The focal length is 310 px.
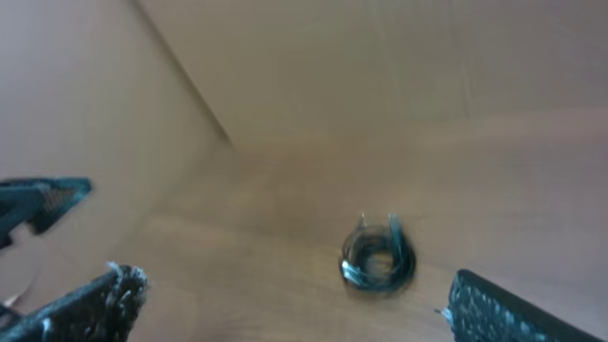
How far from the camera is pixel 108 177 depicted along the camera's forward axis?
0.913m

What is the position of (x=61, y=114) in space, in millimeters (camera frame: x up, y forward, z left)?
(152, 827, 657)

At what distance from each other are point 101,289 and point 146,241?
36.52 inches

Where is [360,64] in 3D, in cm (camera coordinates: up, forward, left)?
(24.3, 71.3, -13.0)

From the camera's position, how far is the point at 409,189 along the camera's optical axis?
0.598 meters

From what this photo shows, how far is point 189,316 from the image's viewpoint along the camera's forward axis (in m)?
0.594

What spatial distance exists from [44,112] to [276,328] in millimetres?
812

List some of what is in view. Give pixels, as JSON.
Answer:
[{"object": "cables", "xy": [376, 257]}]

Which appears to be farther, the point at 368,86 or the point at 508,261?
the point at 368,86

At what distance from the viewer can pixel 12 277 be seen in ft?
2.474

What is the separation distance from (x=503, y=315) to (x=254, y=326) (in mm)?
513

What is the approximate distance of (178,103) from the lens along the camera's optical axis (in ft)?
3.527

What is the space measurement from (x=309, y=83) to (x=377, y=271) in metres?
0.521

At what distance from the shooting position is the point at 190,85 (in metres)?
1.108

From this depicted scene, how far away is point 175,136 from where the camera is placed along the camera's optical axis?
3.517 feet

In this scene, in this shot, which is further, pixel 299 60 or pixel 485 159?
pixel 299 60

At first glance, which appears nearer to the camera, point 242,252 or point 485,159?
point 485,159

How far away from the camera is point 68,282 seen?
2.754 feet
